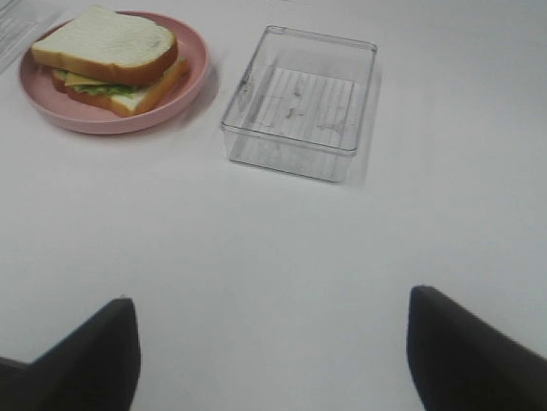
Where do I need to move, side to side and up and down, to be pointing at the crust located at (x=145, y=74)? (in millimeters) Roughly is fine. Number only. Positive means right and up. -115, 17
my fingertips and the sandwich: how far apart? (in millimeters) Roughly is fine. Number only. 430
